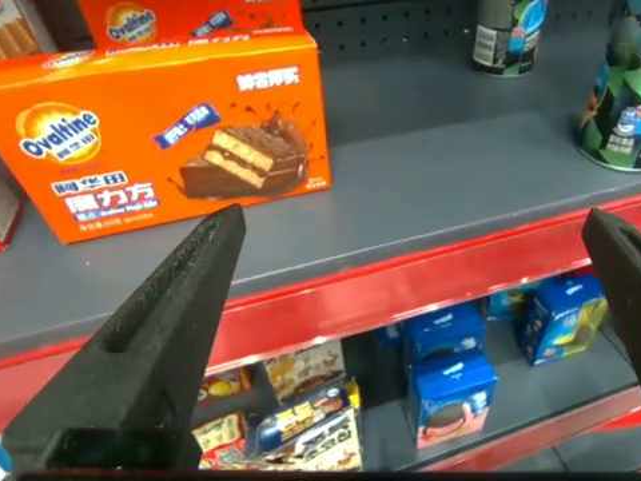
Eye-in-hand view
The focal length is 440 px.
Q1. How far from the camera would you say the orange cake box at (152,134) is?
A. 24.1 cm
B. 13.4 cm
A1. A

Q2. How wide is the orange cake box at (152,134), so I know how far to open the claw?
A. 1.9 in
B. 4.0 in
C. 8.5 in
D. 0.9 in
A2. B

